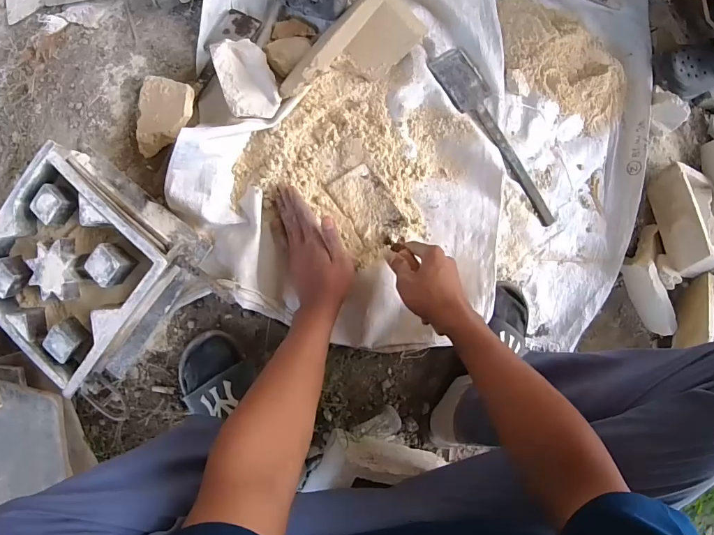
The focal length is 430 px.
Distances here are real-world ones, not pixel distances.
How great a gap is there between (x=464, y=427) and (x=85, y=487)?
48.3 centimetres

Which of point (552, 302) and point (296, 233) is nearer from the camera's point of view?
point (296, 233)

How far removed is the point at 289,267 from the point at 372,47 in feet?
1.10

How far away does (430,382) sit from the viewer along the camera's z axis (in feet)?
2.18

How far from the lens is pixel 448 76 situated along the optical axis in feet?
2.04

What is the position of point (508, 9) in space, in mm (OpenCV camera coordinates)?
(274, -446, 621)

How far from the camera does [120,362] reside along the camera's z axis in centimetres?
55.7

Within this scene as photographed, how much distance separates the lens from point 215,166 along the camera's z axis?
52.9 centimetres

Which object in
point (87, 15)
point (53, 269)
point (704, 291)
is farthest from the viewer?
point (704, 291)

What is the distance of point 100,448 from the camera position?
0.56 m

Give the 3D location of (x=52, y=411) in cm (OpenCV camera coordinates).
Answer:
(-43.6, 21.5, 48.4)

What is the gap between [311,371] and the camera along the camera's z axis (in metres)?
0.46

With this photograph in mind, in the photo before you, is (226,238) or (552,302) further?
(552,302)

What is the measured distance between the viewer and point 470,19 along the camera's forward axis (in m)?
0.60

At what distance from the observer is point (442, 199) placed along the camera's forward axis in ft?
2.09

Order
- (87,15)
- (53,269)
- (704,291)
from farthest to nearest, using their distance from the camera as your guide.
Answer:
(704,291) > (87,15) > (53,269)

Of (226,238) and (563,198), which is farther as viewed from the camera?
(563,198)

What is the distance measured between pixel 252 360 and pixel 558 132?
2.072 feet

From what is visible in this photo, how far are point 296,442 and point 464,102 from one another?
1.773 ft

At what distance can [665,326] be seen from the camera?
67.3 cm

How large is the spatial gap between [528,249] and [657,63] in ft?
1.74

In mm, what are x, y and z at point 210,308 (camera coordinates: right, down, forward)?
(-211, 61, 598)

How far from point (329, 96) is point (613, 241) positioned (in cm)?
56.0
